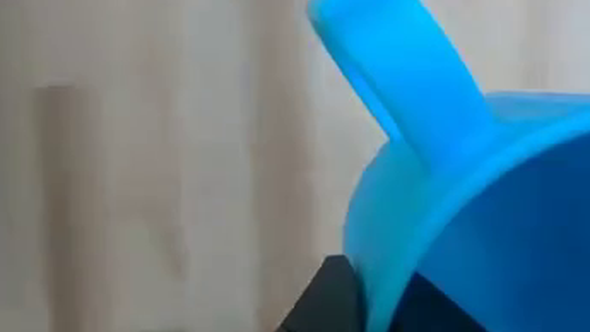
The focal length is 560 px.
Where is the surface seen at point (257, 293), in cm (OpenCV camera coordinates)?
(-2.4, 8.1, 35.2)

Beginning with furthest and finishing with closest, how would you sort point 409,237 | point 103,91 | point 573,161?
point 103,91
point 573,161
point 409,237

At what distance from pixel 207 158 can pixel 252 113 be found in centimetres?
3.9

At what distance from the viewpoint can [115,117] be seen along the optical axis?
34.2 centimetres

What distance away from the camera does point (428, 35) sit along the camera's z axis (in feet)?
0.277

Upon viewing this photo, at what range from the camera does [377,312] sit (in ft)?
0.262

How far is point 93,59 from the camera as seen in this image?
0.340m

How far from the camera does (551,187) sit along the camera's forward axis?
130 mm

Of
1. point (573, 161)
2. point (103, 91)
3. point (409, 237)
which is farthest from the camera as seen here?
point (103, 91)

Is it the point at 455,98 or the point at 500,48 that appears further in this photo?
the point at 500,48

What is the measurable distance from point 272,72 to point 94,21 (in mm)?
112

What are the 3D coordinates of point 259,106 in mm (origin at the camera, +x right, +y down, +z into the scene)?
(-22, -36, 346)

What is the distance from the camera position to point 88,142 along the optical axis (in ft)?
1.122

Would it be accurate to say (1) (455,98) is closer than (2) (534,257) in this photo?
Yes

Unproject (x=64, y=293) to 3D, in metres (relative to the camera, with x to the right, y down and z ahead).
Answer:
(-0.145, 0.080, 0.346)

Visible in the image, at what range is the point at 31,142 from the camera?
1.117ft

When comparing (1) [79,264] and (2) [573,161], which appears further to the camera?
(1) [79,264]

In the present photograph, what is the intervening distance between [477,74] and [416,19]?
0.288 m

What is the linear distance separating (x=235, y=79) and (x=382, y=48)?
10.55 inches

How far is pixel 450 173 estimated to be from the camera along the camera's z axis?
0.080 metres

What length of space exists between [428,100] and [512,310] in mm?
76

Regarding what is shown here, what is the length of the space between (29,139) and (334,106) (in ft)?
0.617

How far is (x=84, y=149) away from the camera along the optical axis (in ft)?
1.123
